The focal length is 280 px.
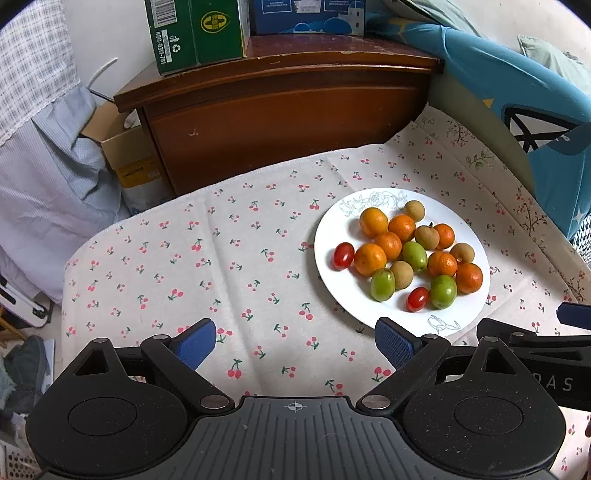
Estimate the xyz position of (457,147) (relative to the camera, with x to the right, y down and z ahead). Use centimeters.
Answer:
(24.2, -16.2, 33.9)

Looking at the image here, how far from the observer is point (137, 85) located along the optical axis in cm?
27.6

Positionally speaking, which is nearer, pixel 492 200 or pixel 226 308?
pixel 226 308

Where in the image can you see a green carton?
[195,33]

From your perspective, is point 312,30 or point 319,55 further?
point 312,30

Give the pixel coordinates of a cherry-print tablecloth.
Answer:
[221, 258]

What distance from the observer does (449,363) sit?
81mm

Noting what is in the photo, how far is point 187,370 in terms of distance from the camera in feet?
0.242

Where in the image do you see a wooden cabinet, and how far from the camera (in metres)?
(280, 110), 0.367 metres

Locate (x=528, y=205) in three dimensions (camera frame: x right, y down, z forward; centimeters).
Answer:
(29.4, -6.3, 25.2)

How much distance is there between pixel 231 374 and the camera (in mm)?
225

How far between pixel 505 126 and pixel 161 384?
0.421 m

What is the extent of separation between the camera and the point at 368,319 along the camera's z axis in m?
0.237

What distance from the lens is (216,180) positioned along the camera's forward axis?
438 millimetres

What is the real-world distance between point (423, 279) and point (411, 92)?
1.050 feet

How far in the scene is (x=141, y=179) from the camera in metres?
0.523

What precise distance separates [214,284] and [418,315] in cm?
21.1

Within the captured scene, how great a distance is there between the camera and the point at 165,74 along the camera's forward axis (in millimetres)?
274

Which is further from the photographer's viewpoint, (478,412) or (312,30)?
(312,30)

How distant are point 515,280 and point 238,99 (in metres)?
0.438
